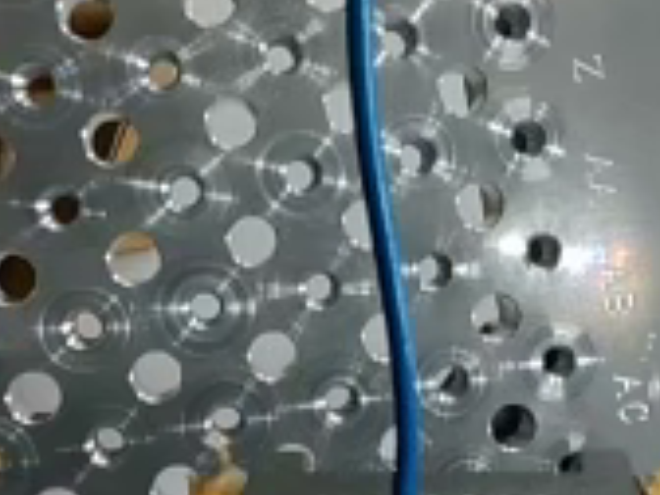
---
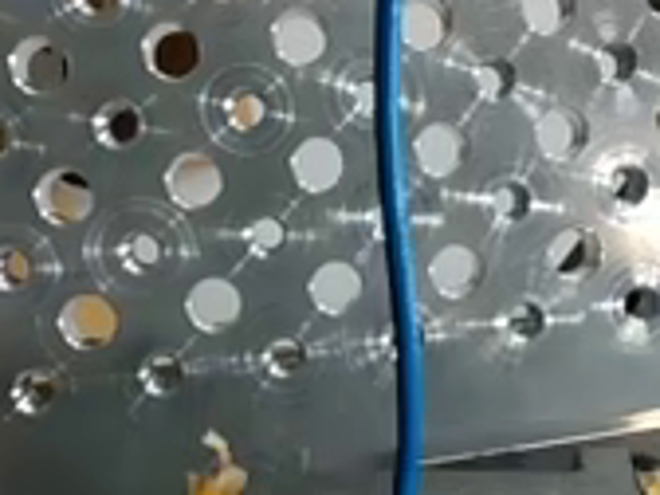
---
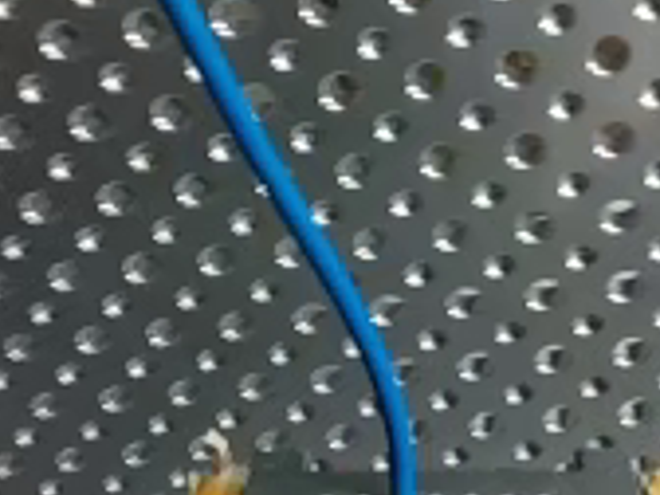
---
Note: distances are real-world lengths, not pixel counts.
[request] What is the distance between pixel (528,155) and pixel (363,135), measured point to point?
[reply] 0.039 meters
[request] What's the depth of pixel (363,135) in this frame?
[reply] 0.279 meters
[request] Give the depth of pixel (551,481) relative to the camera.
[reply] 0.122 meters
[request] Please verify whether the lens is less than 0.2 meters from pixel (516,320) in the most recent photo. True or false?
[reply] False
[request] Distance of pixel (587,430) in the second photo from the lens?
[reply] 0.195 meters
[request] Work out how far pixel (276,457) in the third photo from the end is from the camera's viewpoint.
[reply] 0.204 meters
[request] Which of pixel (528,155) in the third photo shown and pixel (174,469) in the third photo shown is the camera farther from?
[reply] Pixel (174,469) in the third photo shown
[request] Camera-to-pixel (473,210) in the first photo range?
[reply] 0.207 meters
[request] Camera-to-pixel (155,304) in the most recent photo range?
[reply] 0.313 meters
